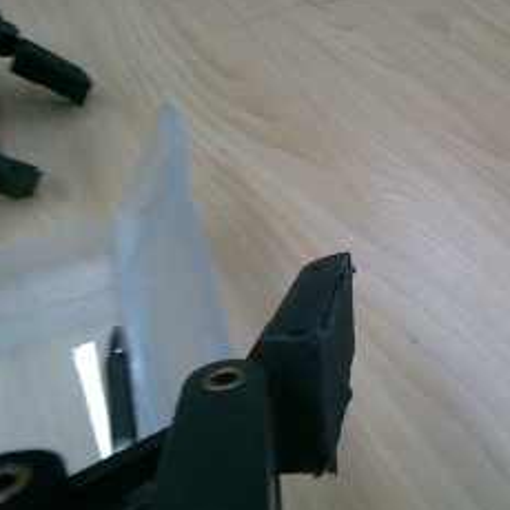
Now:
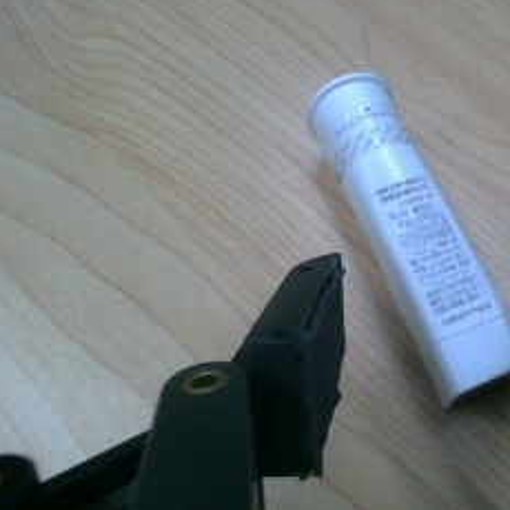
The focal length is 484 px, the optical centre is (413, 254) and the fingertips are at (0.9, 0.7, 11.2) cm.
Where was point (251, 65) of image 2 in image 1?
[491, 221]
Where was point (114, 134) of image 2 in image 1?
[415, 260]
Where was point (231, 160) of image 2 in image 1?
[486, 285]
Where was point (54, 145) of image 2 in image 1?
[382, 264]
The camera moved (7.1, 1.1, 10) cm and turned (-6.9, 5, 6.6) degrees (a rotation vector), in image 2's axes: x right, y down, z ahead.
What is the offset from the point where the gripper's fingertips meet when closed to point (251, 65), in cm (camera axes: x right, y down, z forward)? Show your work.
Same point in image 1: (491, 221)
Lens distortion: small
Without the rotation = (491, 221) rotated by (6.9, -5, -6.6) degrees = (441, 156)
Disparity in x = 441 - 251 = 190 px
Pixels from centre = 441 - 413 = 28 px
Depth = (focal length · move right - pixels from centre · move ahead) / disparity = (484 · 7.1 - 28 · 10) / 190 = (3436.4 - 280) / 190 = 3156.4 / 190 = 16.6 cm
Right of the camera = (x - centre x) · depth / focal length = (251 - 413) · 16.6 / 484 = -5.6 cm
Down from the camera = (y - centre y) · depth / focal length = (65 - 254) · 16.6 / 484 = -6.5 cm
Offset = (right, down, depth) - fingertips = (-5.6, -6.5, 16.6) - (0.9, 0.7, 11.2) = (-6.5, -7.2, 5.4) cm
Is that point where the fingertips would close? no
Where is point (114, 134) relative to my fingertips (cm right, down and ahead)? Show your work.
Same point in image 1: (415, 260)
Lens distortion: small
Without the rotation = (415, 260) rotated by (6.9, -5, -6.6) degrees = (370, 204)
Disparity in x = 370 - 114 = 256 px
Pixels from centre = 370 - 413 = -43 px
Depth = (focal length · move right - pixels from centre · move ahead) / disparity = (484 · 7.1 - (-43) · 10) / 256 = (3436.4 - (-430)) / 256 = 3866.4 / 256 = 15.1 cm
Right of the camera ≈ -9.5 cm
Down from the camera ≈ -3.8 cm
Offset = (right, down, depth) - fingertips = (-9.5, -3.8, 15.1) - (0.9, 0.7, 11.2) = (-10.4, -4.5, 3.9) cm
Is that point where the fingertips would close? no
